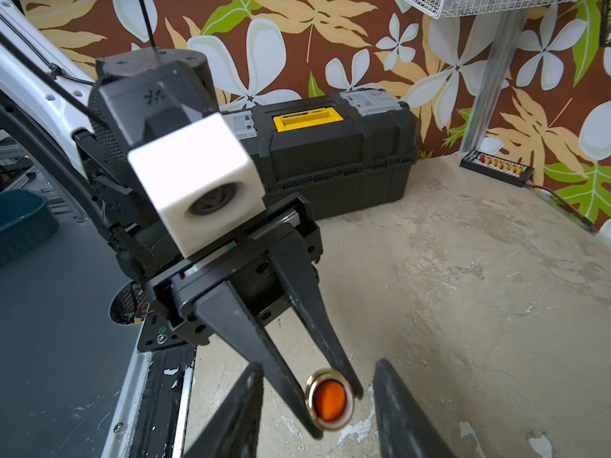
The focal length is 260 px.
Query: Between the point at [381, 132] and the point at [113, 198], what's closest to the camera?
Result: The point at [113, 198]
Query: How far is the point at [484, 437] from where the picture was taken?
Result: Approximately 10.7 inches
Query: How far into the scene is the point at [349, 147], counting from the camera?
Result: Approximately 17.8 inches
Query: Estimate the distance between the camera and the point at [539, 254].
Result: Approximately 17.0 inches
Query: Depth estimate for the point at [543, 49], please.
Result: Approximately 20.3 inches
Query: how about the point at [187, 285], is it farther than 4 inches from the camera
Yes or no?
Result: Yes
